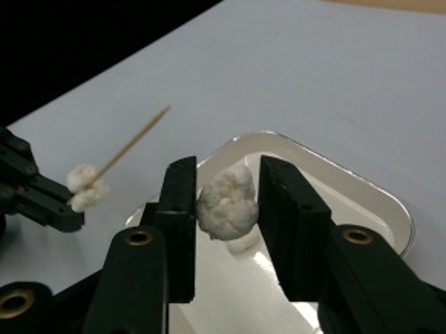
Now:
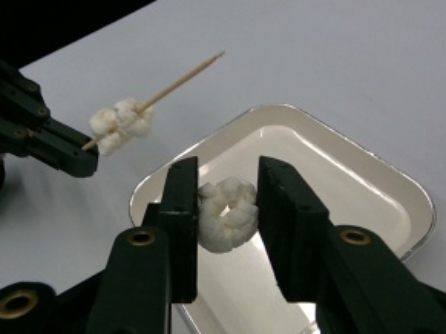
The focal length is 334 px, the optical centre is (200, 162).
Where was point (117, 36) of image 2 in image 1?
[109, 83]
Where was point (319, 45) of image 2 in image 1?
[297, 73]
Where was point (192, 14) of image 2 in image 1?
[178, 56]
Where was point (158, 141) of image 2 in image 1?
[149, 179]
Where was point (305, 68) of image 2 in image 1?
[285, 96]
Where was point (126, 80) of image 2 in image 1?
[118, 123]
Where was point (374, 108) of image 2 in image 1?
[352, 127]
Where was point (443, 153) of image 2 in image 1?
[420, 165]
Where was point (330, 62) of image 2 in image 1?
[307, 88]
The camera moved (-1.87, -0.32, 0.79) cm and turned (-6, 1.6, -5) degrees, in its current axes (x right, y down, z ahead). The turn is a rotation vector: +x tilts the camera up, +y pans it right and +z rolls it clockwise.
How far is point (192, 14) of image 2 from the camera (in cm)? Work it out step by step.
Same point in image 1: (178, 56)
Lens distortion: small
Corrected for the turn = (178, 56) rotated by (6, -1.6, 5) degrees = (179, 14)
Shift in x = 179 − 192 = -13 px
Pixels from centre = 179 − 200 = -21 px
Depth = (focal length × move right − pixels from centre × move ahead) / shift = (334 × (-1.87) − (-21) × 0.79) / (-13) = (-624.58 − (-16.59)) / (-13) = -607.99 / (-13) = 46.8 cm
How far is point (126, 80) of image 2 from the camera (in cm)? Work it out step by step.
Same point in image 1: (118, 123)
Lens distortion: small
Corrected for the turn = (118, 123) rotated by (6, -1.6, 5) degrees = (112, 79)
Shift in x = 112 − 126 = -14 px
Pixels from centre = 112 − 200 = -88 px
Depth = (focal length × move right − pixels from centre × move ahead) / shift = (334 × (-1.87) − (-88) × 0.79) / (-14) = (-624.58 − (-69.52)) / (-14) = -555.06 / (-14) = 39.6 cm
